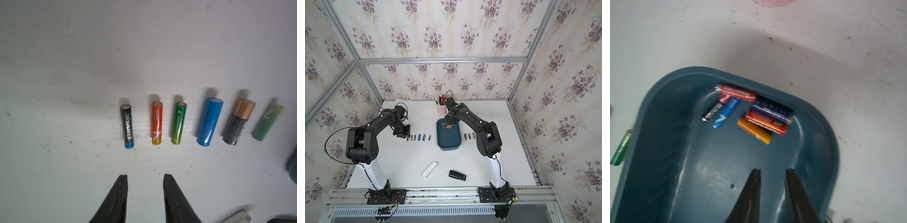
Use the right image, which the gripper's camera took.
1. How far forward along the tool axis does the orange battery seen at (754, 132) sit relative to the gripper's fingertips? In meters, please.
About 0.069 meters
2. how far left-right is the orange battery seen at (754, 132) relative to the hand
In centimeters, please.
Left by 1.8 centimeters
